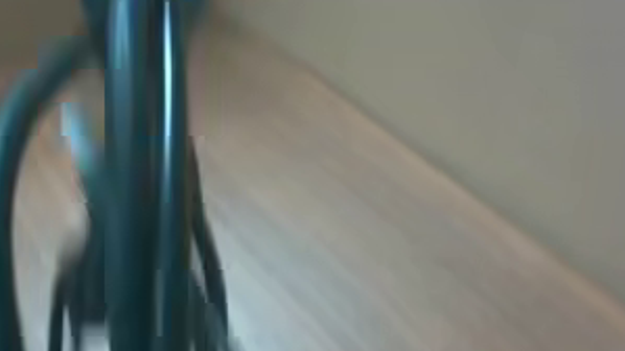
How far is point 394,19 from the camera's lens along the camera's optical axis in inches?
31.04

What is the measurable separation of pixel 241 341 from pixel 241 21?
2.038 ft

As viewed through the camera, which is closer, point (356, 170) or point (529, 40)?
point (529, 40)

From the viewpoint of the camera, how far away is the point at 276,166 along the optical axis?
769 millimetres

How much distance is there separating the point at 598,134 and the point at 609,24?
91mm

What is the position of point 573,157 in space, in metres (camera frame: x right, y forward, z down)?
(0.222, 0.657, -0.013)

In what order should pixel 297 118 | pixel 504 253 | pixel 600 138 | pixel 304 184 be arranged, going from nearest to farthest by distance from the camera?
pixel 600 138 → pixel 504 253 → pixel 304 184 → pixel 297 118

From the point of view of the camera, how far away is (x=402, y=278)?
64.3 cm

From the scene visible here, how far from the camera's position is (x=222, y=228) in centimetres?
67.6

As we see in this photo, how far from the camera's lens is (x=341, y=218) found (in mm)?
706

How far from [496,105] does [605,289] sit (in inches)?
7.65

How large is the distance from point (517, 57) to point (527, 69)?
0.59 inches

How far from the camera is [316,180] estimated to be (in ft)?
2.47

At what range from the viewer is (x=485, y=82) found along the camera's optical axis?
28.05 inches

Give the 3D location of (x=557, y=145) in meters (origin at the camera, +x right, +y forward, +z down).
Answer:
(0.211, 0.667, -0.024)

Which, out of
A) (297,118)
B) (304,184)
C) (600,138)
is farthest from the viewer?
(297,118)

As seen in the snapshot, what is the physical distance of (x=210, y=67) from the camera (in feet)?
3.11

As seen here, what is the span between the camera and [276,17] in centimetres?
97.4

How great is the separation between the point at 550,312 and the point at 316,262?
0.663ft

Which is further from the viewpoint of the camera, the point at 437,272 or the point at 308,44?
the point at 308,44

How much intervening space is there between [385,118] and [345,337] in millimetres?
341

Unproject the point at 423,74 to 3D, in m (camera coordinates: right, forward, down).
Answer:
(0.112, 0.776, -0.106)
